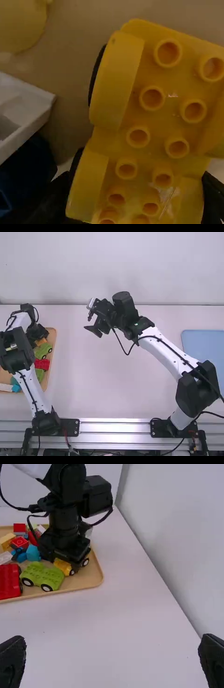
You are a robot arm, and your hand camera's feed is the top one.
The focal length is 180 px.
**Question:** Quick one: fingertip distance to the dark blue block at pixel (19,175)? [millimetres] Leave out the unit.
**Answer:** 52

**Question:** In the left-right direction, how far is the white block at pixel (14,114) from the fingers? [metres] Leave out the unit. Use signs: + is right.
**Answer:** -0.048

